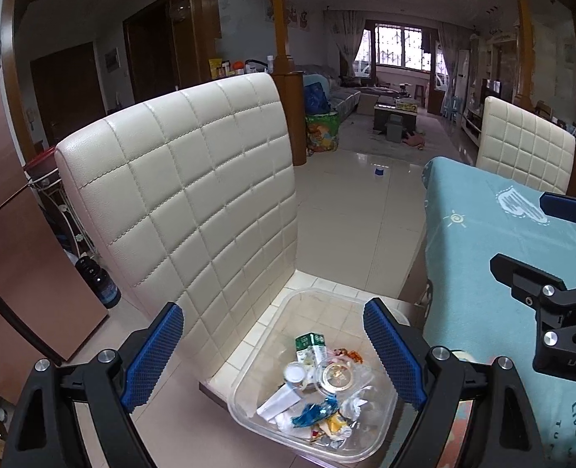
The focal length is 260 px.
Tell me how far into the scene point (108, 74) sits, measured from the camera.
(A) 515 centimetres
(B) 112 centimetres
(C) 52 centimetres
(D) 240 centimetres
-> D
If you stretched a string from point (450, 207) straight to point (129, 146), how long would it be?
(A) 199 centimetres
(B) 24 centimetres
(C) 99 centimetres
(D) 49 centimetres
-> D
which one is more distant point (129, 146) or point (164, 85)
(A) point (164, 85)
(B) point (129, 146)
-> A
So how far is point (164, 85) from point (439, 128)?
(A) 428 centimetres
(B) 213 centimetres
-> A
hey which is further back, point (450, 207) or point (439, 128)
(A) point (439, 128)
(B) point (450, 207)
-> A
